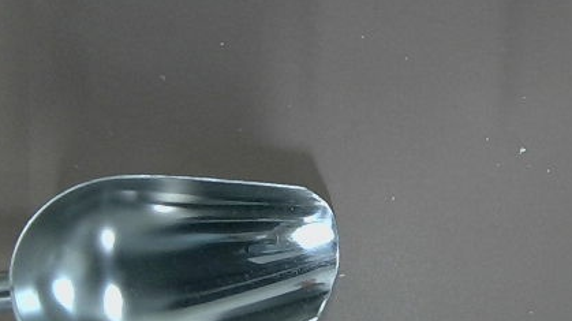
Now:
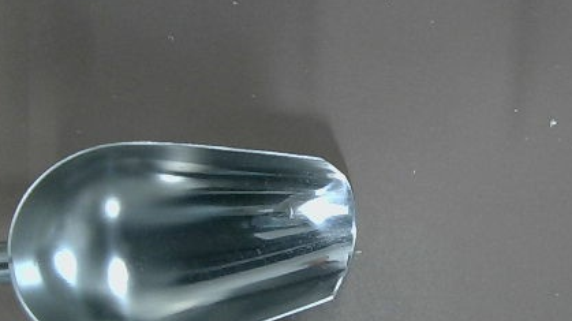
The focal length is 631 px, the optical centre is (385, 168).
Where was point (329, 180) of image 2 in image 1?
[317, 208]
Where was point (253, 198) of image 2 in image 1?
[241, 226]
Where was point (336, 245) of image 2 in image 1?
[321, 268]
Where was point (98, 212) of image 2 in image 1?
[95, 242]
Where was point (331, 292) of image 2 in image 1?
[315, 314]
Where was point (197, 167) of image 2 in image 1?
[188, 198]
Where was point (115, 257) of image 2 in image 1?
[111, 284]
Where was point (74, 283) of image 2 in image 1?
[72, 309]
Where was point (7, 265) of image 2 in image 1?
[9, 293]
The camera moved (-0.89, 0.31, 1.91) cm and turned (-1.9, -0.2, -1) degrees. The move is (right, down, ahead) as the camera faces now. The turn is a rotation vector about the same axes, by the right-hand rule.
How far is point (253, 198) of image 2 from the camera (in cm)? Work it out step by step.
Same point in image 1: (241, 226)
Lens distortion: small
With the camera's turn undone = (241, 226) rotated by (1.9, 0.2, 1) degrees = (243, 202)
Disparity in x = 243 - 253 = -10 px
Pixels from centre = 243 - 385 = -142 px
Depth = (focal length * move right - pixels from centre * move ahead) / disparity = (631 * (-0.89) - (-142) * 1.91) / (-10) = (-561.59 - (-271.22)) / (-10) = -290.37 / (-10) = 29.0 cm
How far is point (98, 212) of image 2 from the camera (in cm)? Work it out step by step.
Same point in image 1: (95, 242)
Lens distortion: small
With the camera's turn undone = (95, 242) rotated by (1.9, 0.2, 1) degrees = (98, 216)
Disparity in y = 216 - 212 = 4 px, too small to triangulate
Estimated depth ≈ 28.1 cm
